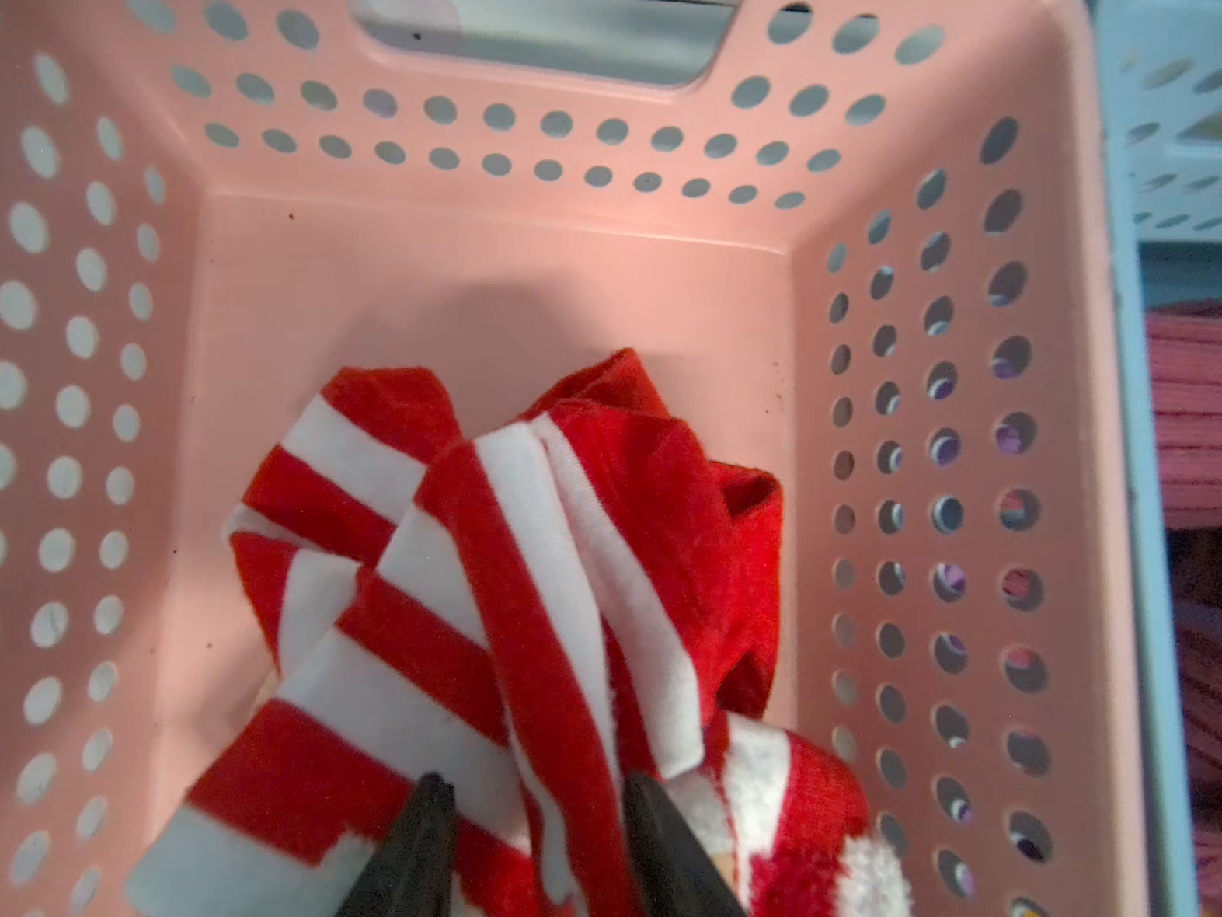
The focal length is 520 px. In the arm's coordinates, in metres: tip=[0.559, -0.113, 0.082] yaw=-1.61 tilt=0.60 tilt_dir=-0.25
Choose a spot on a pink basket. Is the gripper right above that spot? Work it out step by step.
Pink basket: at (109, 258)
Going straight down, the gripper lands at: (541, 777)
Error right in the picture ~ -0.097 m
Error up in the picture ~ 0.103 m
Picture right, in the arm's axes = (cos(yaw), sin(yaw)) = (cos(-1.61), sin(-1.61)) = (-0.039, -0.999)
Picture up, in the arm's axes = (-sin(yaw), cos(yaw)) = (0.999, -0.039)
Move = error right * picture right + error up * picture up = -0.097 * (-0.039, -0.999) + 0.103 * (0.999, -0.039) = (0.107, 0.093) m
New position = tip + move = (0.559, -0.113) + (0.107, 0.093) = (0.666, -0.020) m
Distance to move = sqrt(0.107**2 + 0.093**2) = 0.142 m
Lined up (within 0.02 m)? 0.142 >= 0.02, so no
